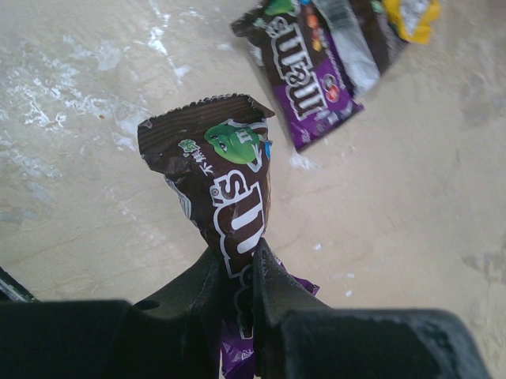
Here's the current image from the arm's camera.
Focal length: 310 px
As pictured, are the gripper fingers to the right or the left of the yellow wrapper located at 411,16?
Left.
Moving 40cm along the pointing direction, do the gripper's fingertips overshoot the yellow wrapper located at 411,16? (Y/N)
Y.
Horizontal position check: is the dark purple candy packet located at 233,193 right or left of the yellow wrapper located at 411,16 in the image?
Left.
